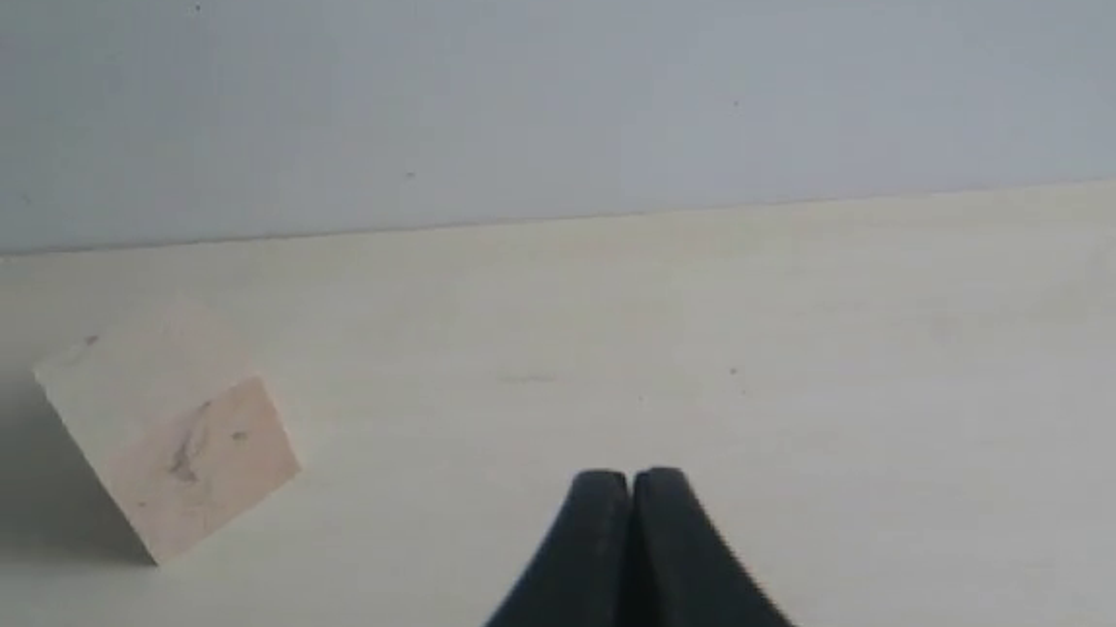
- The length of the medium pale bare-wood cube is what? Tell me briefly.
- around 0.11 meters
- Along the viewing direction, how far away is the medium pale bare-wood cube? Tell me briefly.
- Roughly 0.45 meters from the viewpoint.
